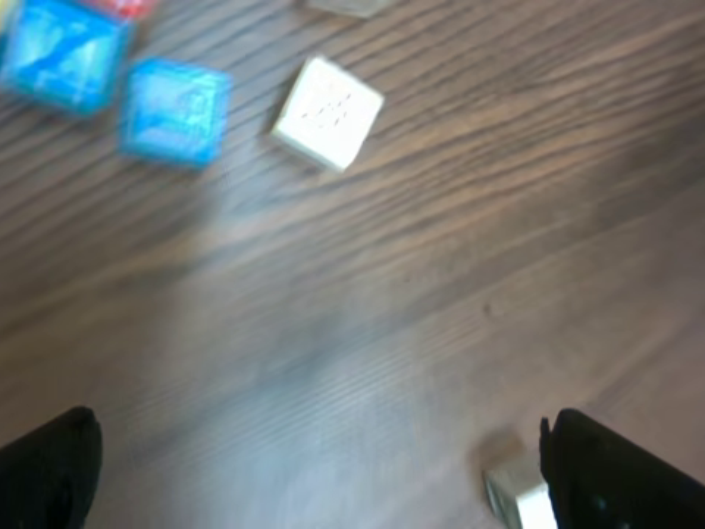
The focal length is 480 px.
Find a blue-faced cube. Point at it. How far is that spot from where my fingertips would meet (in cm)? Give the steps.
Where the fingertips would meet: at (312, 434), depth ~ 9.5 cm
Blue-faced cube: at (176, 97), depth ~ 15.5 cm
Forward = object depth - fingertip depth = 15.5 - 9.5 = 6.0 cm
Right of the fingertips ~ -4.5 cm
Down from the fingertips ~ -8.8 cm
Total distance = sqrt(forward**2 + right**2 + down**2) = sqrt(6.0**2 + (-4.5)**2 + (-8.8)**2) = 11.6 cm
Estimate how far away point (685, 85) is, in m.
0.26
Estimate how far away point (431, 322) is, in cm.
23.3
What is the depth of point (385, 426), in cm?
23.5
